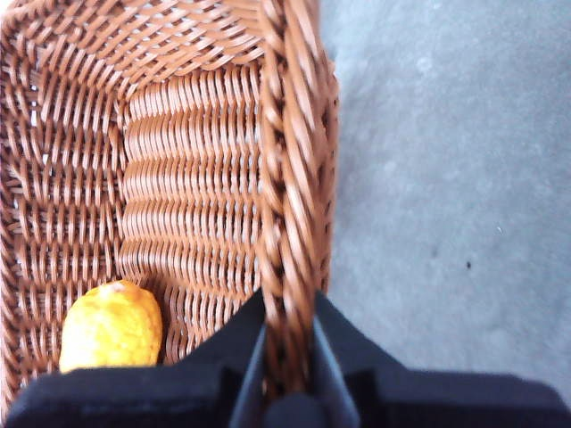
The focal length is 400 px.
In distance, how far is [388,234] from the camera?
32.3cm

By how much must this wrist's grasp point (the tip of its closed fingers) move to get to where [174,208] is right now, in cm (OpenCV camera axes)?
(-6.1, -2.8, 7.6)

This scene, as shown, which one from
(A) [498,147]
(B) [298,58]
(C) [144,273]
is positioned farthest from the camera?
(A) [498,147]

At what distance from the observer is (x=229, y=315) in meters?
0.18

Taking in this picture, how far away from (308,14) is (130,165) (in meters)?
0.17

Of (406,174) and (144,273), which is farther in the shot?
(406,174)

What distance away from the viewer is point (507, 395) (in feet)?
0.18

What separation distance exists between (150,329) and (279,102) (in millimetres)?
140

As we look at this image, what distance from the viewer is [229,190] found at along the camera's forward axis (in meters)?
0.19

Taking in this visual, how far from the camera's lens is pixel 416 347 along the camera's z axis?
11.38 inches

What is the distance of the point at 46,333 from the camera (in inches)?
8.49

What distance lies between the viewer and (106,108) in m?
0.23

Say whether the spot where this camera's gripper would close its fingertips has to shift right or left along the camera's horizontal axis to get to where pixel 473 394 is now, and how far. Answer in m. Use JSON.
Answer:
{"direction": "right", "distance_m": 0.025}

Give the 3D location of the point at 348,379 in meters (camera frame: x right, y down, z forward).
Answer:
(0.009, 0.027, 0.064)

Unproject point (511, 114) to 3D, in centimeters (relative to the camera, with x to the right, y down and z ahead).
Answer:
(16.0, -7.2, 29.6)

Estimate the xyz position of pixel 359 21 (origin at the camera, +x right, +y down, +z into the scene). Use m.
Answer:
(0.066, -0.188, 0.398)

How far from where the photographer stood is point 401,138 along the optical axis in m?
0.34

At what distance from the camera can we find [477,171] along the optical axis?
0.30 meters

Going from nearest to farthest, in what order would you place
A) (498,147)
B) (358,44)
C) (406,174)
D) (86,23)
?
(86,23), (498,147), (406,174), (358,44)

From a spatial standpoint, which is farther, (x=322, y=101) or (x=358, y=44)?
(x=358, y=44)

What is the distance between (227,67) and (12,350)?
18.0 cm

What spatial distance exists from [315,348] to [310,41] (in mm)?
73

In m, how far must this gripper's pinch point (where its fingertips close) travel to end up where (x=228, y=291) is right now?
0.06

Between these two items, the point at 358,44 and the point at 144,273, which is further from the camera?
the point at 358,44

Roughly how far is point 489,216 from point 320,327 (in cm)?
23.3

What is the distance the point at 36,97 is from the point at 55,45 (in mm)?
31

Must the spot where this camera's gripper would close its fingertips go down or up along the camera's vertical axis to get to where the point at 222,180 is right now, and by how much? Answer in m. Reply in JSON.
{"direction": "up", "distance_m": 0.041}
